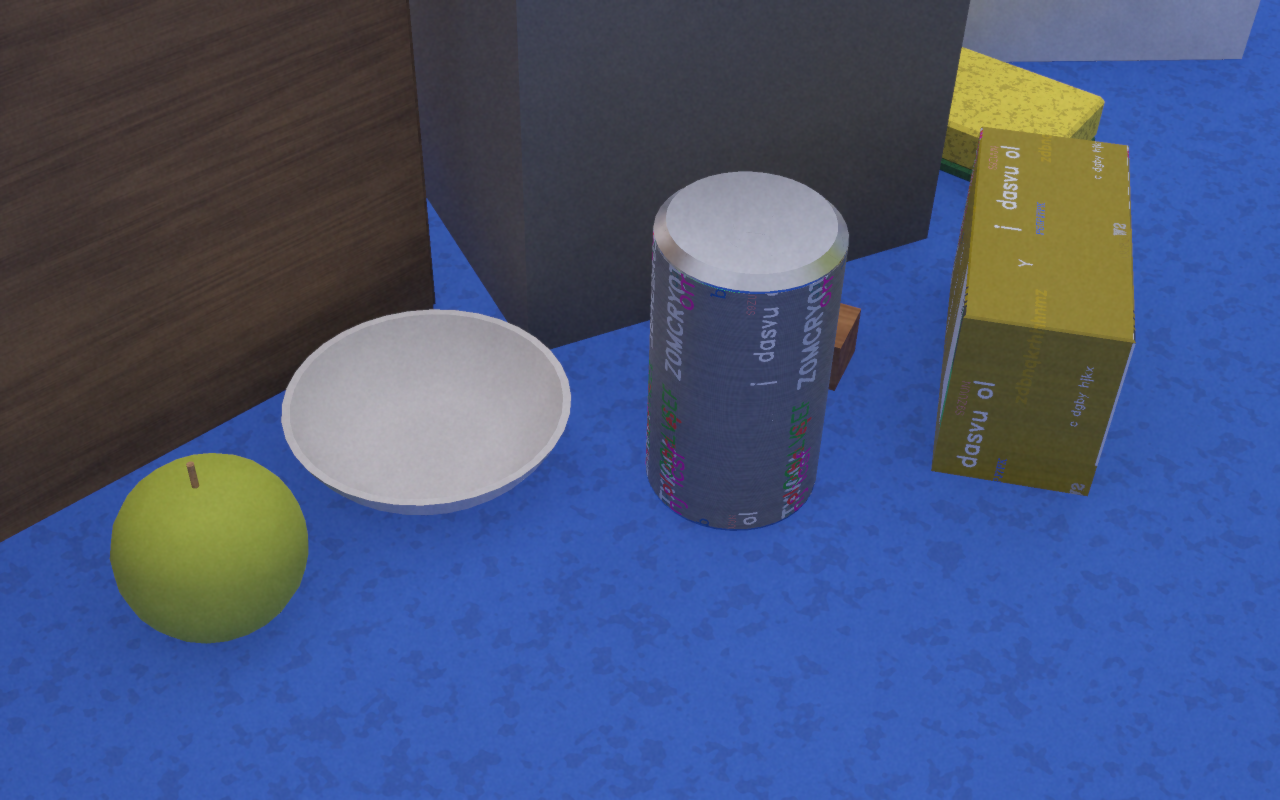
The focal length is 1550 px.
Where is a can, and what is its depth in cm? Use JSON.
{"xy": [741, 347], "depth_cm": 51.7}
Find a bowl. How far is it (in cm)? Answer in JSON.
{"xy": [426, 410], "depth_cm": 62.3}
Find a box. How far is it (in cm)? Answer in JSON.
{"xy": [1037, 312], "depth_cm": 55.7}
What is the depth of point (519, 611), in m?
0.55
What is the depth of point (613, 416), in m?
0.63
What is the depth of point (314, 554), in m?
0.57
